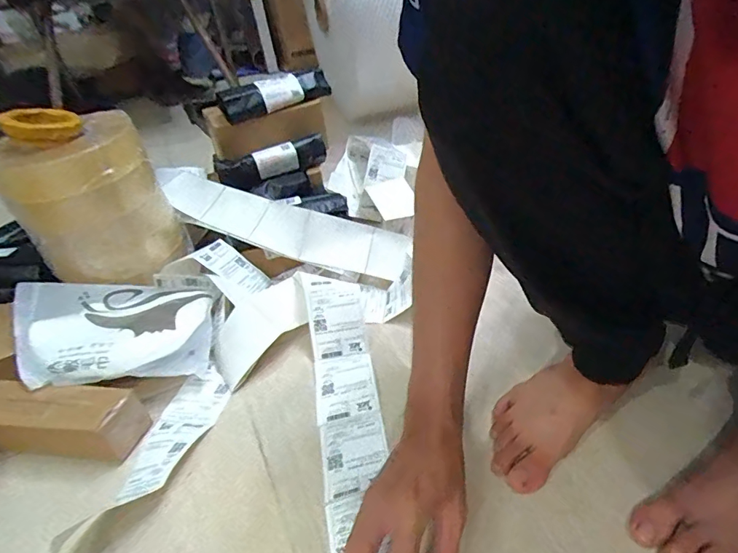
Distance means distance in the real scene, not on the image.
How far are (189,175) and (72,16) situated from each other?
917 mm

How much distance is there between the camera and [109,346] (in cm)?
63.4

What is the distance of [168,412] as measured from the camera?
640 millimetres

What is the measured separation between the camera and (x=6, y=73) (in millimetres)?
1568

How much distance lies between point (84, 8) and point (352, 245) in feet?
4.356

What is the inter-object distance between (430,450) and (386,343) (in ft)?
0.940

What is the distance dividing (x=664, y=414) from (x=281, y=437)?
0.455 metres

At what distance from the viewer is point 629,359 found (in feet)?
1.523

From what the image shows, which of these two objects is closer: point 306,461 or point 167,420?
point 306,461

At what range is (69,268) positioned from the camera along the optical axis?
2.342ft

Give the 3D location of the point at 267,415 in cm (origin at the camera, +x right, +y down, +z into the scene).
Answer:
(-12.7, 17.8, 61.9)

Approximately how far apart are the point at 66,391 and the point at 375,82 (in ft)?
3.047

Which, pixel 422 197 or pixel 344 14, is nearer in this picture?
pixel 422 197

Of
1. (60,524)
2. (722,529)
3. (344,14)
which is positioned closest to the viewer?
(722,529)

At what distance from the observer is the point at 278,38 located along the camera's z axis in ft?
5.999

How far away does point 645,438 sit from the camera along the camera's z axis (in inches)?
19.50

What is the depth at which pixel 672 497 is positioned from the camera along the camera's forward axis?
1.380ft

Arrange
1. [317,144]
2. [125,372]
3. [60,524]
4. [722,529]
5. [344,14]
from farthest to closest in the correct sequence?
[344,14]
[317,144]
[125,372]
[60,524]
[722,529]

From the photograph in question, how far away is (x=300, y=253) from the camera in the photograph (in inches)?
28.76

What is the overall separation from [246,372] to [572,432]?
1.372ft

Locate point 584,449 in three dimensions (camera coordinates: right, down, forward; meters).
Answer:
(0.239, 0.192, 0.500)

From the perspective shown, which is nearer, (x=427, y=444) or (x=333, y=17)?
(x=427, y=444)

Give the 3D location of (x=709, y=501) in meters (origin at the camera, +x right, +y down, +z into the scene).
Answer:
(0.315, 0.209, 0.407)
